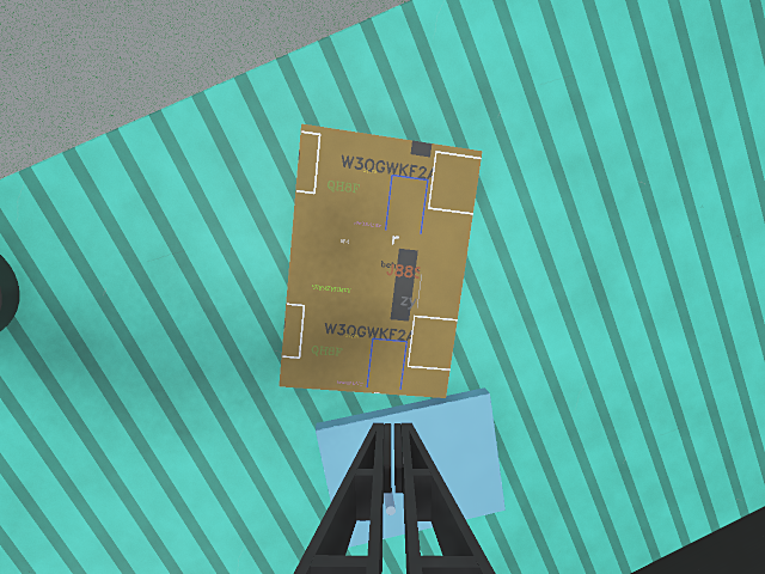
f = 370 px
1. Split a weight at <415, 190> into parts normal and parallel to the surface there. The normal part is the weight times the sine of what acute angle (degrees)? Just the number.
90
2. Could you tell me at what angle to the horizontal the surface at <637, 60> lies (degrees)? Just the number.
0
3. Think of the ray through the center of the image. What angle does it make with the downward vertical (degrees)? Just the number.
10
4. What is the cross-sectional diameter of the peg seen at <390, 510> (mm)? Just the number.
9
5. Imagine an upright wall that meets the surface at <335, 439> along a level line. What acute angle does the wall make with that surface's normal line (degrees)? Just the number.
0
